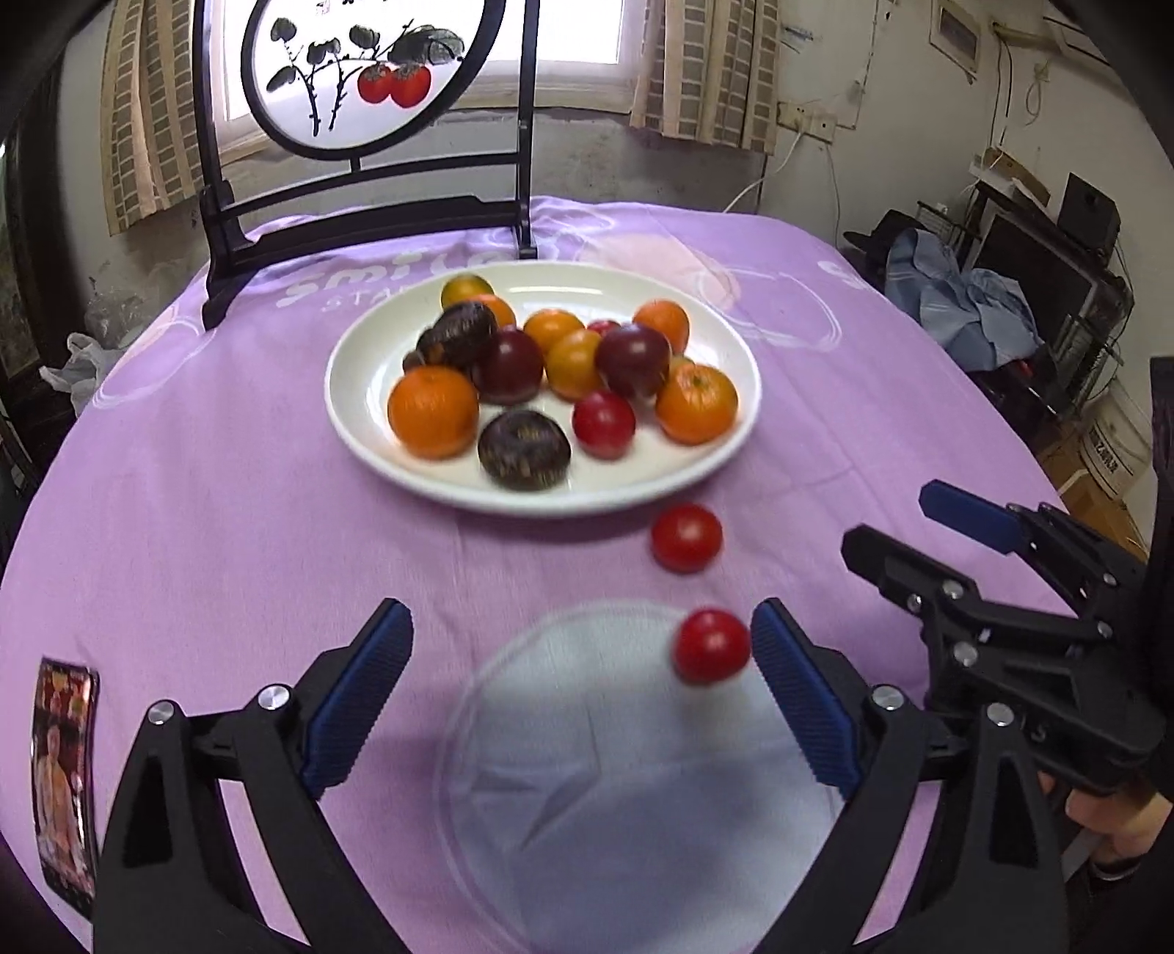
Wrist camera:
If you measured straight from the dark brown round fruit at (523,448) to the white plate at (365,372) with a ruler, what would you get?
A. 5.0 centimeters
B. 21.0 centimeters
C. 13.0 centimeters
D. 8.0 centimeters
C. 13.0 centimeters
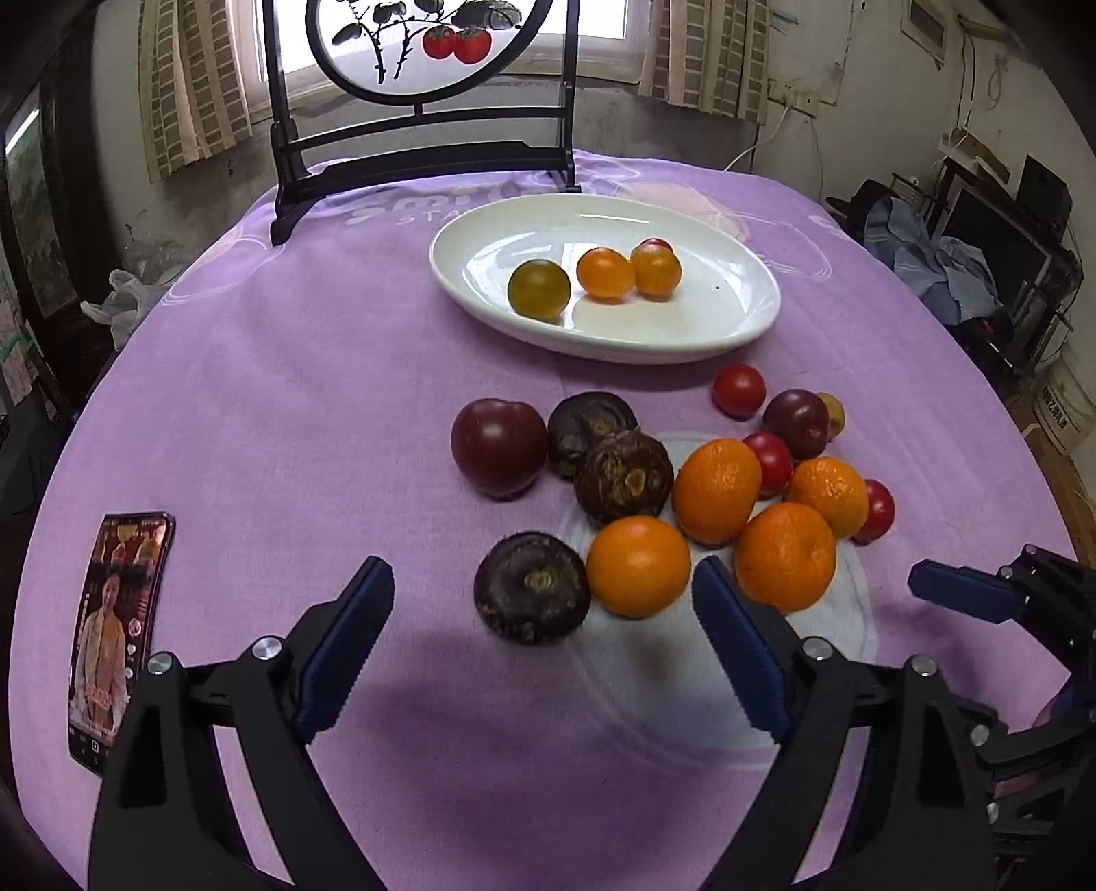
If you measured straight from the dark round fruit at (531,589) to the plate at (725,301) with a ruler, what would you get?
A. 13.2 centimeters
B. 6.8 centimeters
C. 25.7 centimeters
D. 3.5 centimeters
C. 25.7 centimeters
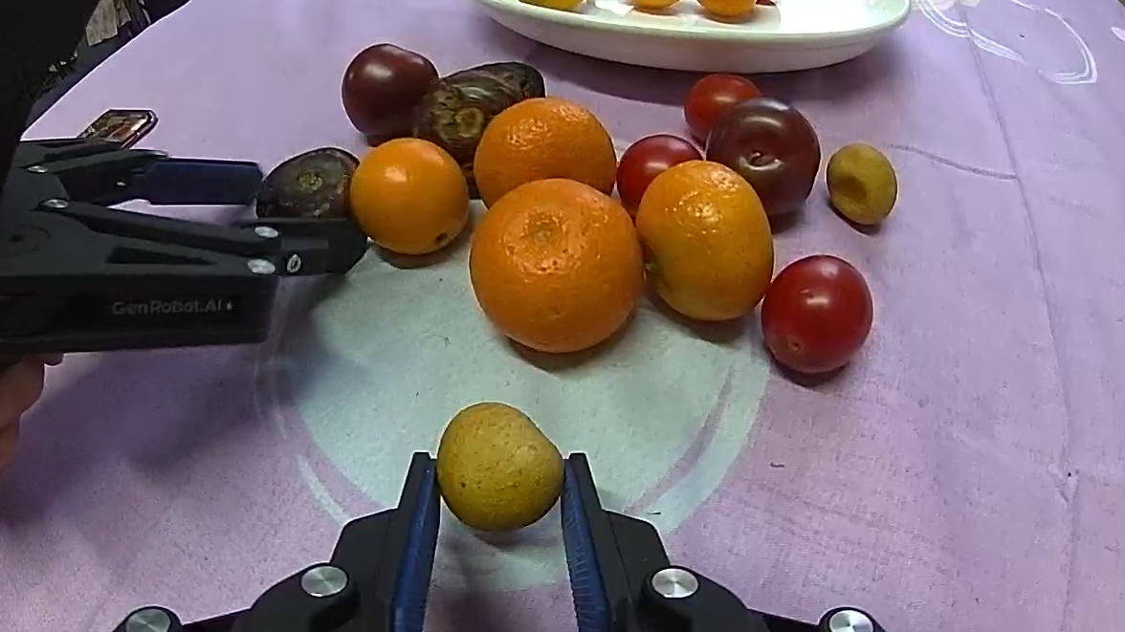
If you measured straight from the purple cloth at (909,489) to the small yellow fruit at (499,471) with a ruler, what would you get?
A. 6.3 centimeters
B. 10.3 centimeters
B. 10.3 centimeters
